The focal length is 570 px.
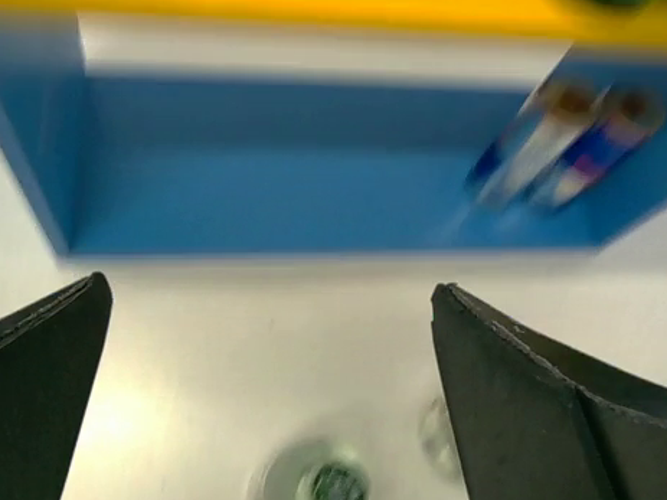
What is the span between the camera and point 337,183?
0.53 m

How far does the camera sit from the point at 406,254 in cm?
52.4

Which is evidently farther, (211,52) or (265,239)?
(211,52)

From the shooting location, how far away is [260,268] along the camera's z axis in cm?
49.0

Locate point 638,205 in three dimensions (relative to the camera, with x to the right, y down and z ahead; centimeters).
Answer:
(26.9, -4.0, 51.3)

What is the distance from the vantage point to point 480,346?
11.4 centimetres

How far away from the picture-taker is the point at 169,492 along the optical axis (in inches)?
15.85

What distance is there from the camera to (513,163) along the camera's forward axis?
1.628 ft

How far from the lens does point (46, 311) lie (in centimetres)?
11.1

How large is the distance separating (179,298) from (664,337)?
0.45 meters

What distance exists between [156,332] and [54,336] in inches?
13.69

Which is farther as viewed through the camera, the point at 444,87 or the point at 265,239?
the point at 444,87

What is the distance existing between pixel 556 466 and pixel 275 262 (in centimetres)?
42.0

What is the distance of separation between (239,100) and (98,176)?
156 mm

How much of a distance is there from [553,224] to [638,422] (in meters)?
0.54

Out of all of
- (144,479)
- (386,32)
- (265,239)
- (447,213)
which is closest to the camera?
(386,32)

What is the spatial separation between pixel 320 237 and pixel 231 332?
116 mm

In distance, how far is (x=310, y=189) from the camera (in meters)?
0.52

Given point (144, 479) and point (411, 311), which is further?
point (411, 311)

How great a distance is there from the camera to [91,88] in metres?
0.51

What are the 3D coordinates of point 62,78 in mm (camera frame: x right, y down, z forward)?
(-208, -132, 414)

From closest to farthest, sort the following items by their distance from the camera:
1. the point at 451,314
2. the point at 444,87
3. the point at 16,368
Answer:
the point at 16,368
the point at 451,314
the point at 444,87

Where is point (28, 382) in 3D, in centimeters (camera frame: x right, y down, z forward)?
(-5.7, 2.5, 10.2)
